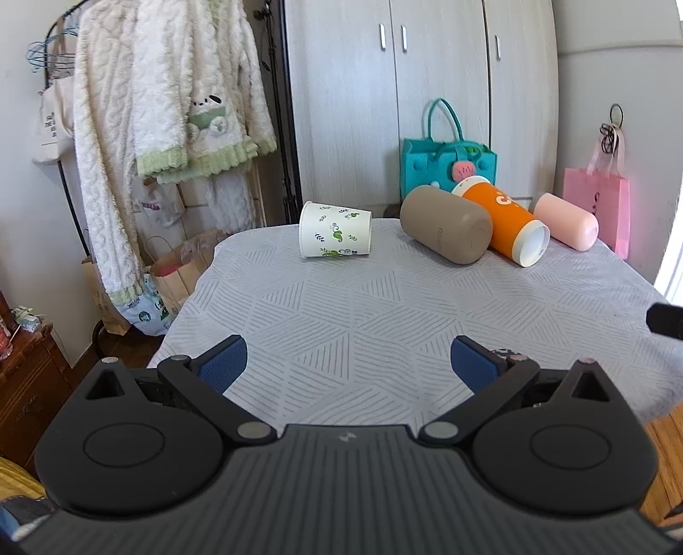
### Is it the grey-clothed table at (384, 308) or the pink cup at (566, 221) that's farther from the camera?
pink cup

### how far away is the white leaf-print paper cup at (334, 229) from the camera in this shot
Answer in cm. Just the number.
37

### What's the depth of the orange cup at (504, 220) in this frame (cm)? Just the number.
36

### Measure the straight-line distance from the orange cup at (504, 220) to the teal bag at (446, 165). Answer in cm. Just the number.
57

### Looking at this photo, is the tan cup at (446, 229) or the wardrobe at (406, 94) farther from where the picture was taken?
wardrobe

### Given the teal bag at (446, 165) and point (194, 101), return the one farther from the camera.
teal bag at (446, 165)

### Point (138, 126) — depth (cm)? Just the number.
54

